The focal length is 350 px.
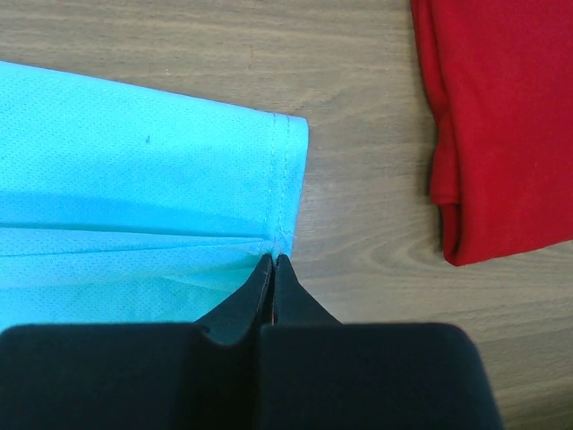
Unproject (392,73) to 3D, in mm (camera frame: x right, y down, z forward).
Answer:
(56, -78, 190)

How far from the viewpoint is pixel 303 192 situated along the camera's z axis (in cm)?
18.0

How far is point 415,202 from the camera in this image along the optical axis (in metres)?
0.196

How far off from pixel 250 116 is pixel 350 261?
0.090 m

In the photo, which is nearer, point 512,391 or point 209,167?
point 209,167

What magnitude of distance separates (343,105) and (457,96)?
57 millimetres

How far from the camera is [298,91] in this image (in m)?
0.178

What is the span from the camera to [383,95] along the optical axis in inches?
7.45

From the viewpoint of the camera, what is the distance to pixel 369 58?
7.35 inches

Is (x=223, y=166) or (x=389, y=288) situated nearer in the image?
(x=223, y=166)

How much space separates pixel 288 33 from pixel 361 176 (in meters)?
0.081

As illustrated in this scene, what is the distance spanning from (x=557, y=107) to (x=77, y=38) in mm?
243

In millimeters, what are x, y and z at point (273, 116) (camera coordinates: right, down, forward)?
(-7, -46, 162)

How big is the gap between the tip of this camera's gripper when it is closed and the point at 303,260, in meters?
0.034

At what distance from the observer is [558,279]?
0.732 ft

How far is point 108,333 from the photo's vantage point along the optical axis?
0.034m

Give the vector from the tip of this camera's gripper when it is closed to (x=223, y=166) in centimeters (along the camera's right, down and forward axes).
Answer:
(-2.4, -4.3, 1.0)

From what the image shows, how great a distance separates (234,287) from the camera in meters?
0.160

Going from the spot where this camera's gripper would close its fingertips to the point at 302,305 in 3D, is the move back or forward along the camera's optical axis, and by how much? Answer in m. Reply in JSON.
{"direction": "back", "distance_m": 0.058}

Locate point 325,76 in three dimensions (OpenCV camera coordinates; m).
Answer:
(0.019, -0.072, 0.181)

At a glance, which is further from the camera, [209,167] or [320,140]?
[320,140]

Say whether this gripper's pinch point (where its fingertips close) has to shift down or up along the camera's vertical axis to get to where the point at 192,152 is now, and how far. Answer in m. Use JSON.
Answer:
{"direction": "up", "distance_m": 0.048}

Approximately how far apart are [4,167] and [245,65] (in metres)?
0.113

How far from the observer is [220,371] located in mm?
48

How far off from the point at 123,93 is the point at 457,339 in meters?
0.158

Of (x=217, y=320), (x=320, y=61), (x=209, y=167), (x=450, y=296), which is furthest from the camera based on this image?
(x=450, y=296)

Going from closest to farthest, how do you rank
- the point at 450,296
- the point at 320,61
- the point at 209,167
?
1. the point at 209,167
2. the point at 320,61
3. the point at 450,296
